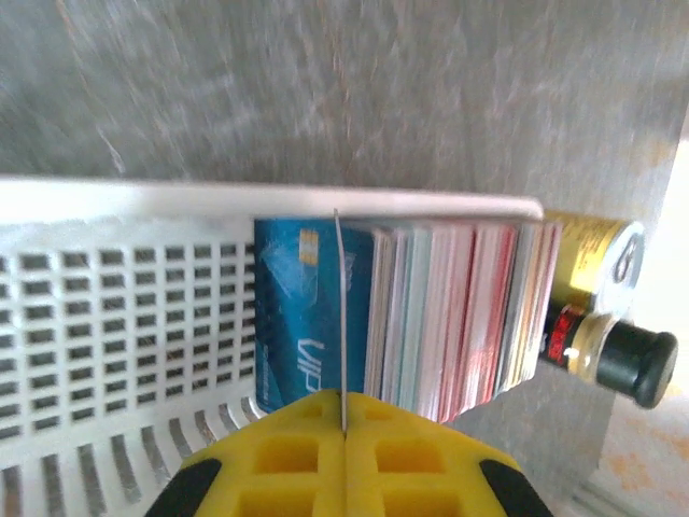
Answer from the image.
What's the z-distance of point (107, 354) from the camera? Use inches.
5.3
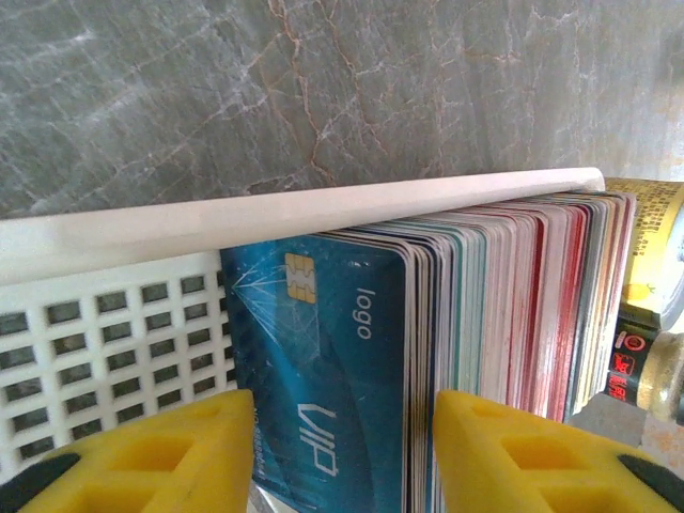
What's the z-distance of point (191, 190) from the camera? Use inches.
4.1
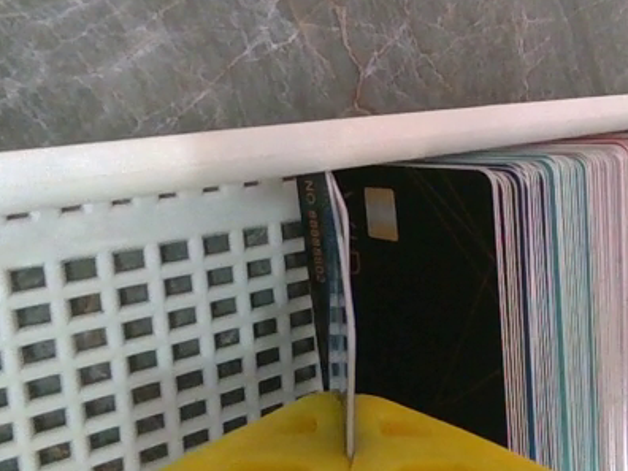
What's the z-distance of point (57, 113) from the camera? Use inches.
4.9
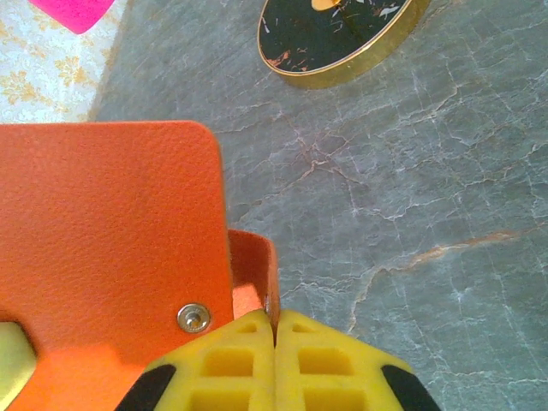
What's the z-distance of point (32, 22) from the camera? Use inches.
21.9
